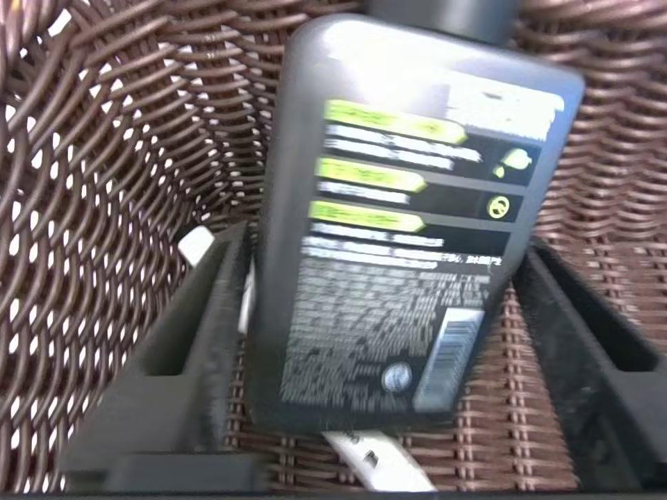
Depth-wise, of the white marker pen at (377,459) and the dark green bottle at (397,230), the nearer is the dark green bottle.
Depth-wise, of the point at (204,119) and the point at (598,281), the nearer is the point at (204,119).
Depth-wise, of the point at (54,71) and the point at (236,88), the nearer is the point at (54,71).
